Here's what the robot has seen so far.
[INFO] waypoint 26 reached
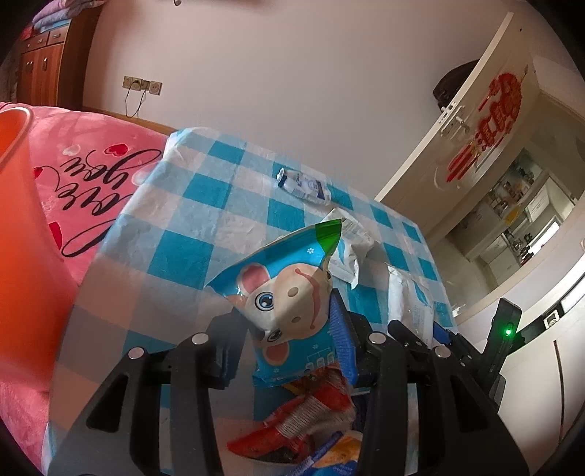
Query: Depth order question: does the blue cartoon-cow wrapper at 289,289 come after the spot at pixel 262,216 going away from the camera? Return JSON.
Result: {"result": false}
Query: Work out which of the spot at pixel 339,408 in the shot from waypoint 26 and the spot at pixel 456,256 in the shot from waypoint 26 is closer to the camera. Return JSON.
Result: {"result": "spot at pixel 339,408 in the shot from waypoint 26"}
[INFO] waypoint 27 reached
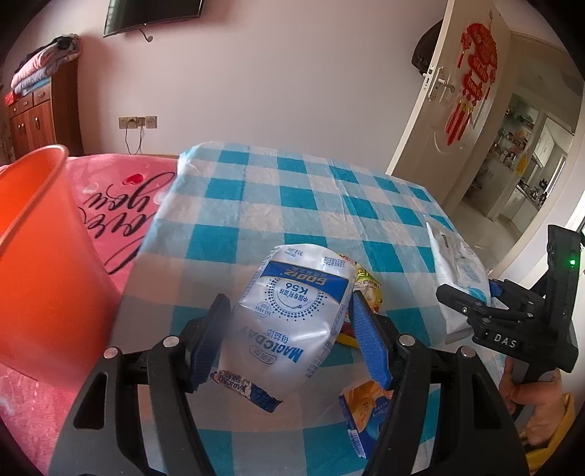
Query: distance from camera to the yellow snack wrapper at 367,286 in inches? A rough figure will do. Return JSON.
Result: {"result_in": 8}
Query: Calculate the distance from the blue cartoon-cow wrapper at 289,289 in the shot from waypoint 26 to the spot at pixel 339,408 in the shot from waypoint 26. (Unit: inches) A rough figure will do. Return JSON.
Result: {"result_in": 4}
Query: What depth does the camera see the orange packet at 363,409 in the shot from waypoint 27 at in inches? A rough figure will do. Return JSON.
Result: {"result_in": 5}
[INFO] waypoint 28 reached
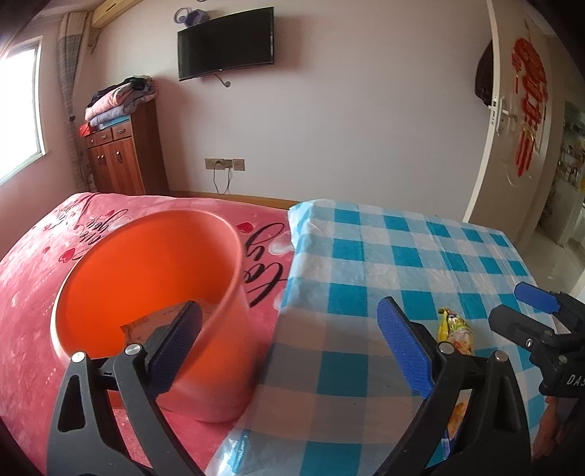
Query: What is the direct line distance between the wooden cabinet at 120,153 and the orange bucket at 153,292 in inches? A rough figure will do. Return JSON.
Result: {"result_in": 73}
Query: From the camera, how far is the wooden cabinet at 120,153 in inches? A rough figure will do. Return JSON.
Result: {"result_in": 55}
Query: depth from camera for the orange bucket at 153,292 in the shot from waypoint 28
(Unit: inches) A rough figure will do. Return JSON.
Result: {"result_in": 10}
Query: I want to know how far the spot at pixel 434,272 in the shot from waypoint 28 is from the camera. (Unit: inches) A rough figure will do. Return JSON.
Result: {"result_in": 13}
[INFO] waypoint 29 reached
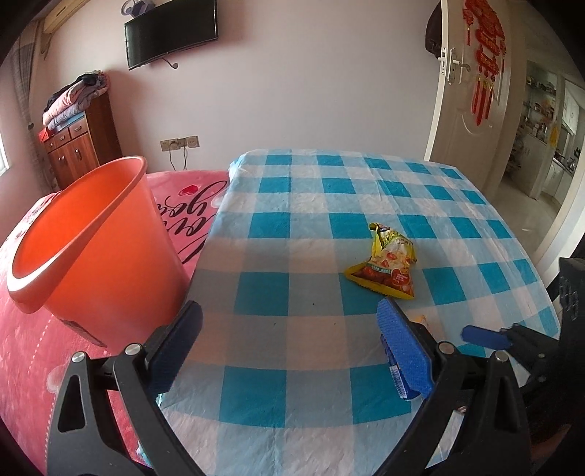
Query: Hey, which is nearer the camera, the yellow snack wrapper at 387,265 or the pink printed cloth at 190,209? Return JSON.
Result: {"result": "yellow snack wrapper"}
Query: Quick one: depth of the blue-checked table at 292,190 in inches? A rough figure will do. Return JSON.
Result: {"result_in": 15}
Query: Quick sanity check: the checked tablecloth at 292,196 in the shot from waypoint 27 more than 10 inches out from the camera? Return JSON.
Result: {"result": true}
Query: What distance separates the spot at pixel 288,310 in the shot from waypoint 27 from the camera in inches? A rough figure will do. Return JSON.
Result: {"result_in": 4}
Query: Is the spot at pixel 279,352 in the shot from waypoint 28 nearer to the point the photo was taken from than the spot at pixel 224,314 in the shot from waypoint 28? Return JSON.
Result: {"result": false}
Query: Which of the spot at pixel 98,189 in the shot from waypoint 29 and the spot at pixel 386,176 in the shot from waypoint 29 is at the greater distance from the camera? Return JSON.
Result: {"result": "spot at pixel 386,176 in the shot from waypoint 29"}
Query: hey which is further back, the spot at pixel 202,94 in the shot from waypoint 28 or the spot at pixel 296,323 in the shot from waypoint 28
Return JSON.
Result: {"result": "spot at pixel 202,94 in the shot from waypoint 28"}
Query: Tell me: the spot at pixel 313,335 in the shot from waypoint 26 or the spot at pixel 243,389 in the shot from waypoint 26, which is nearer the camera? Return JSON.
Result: {"result": "spot at pixel 313,335 in the shot from waypoint 26"}
